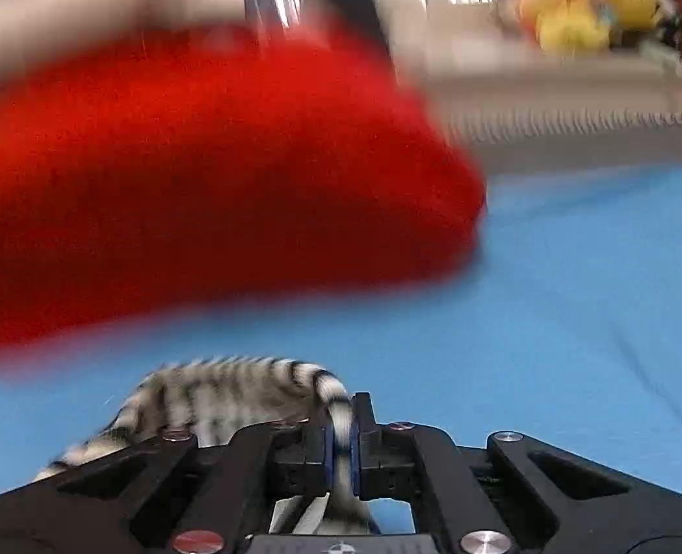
Please report the distance between the lens and the folded red knit near <192, 191>. Give it in millimetres. -> 408
How far off is point <555, 10> from whoever took this picture, in millimetres? -> 885
From this vantage point, how far off is point <299, 94>, in millimetres? -> 398
